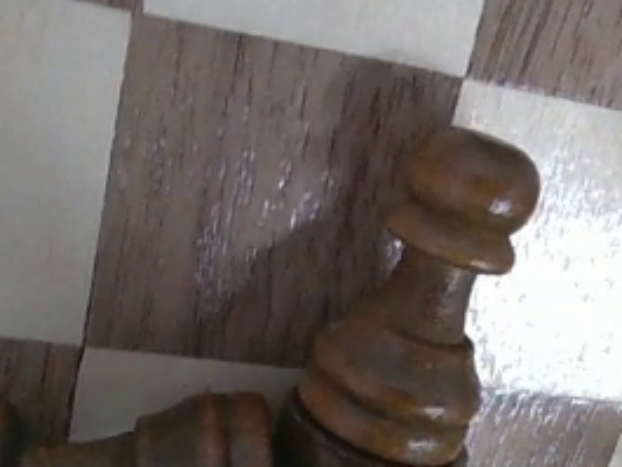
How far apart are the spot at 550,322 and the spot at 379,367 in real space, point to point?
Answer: around 25 mm
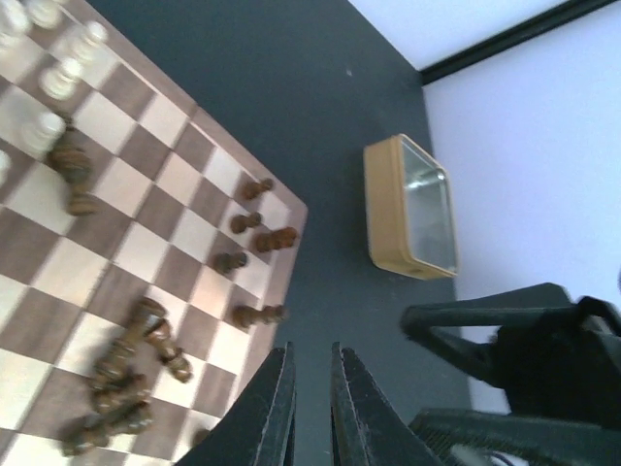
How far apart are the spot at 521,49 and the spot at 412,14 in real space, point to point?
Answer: around 248 mm
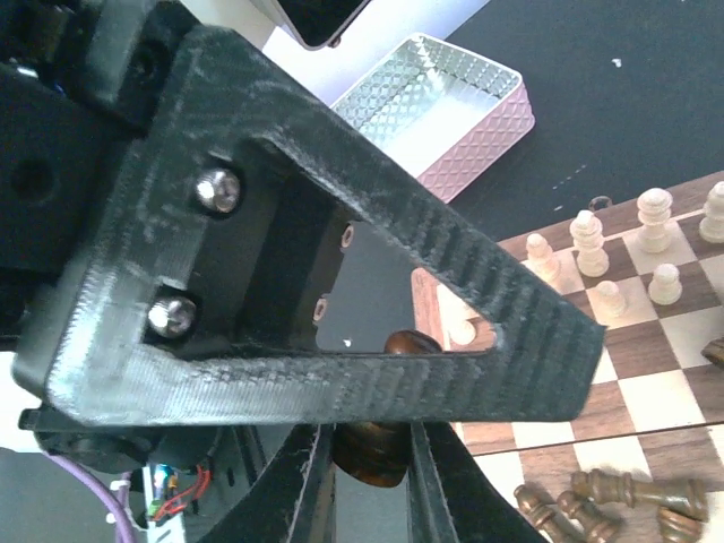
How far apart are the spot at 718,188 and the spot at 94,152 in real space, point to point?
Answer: around 279 mm
